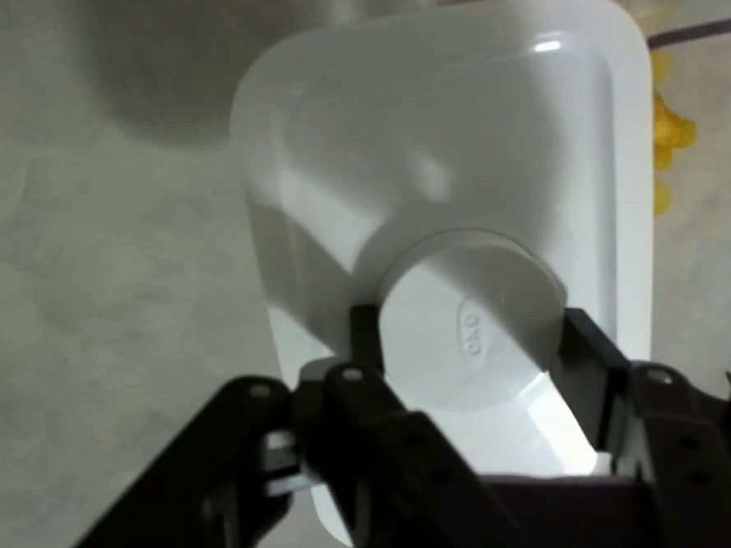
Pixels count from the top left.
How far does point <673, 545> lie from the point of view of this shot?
It's about 7.3 cm away.
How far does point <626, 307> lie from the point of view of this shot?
It's about 16.8 cm away.
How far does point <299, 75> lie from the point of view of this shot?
It's about 14.2 cm away.
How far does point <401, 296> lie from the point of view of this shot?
It's about 15.4 cm away.
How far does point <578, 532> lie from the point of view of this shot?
It's about 8.5 cm away.
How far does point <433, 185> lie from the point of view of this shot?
It's about 15.4 cm away.
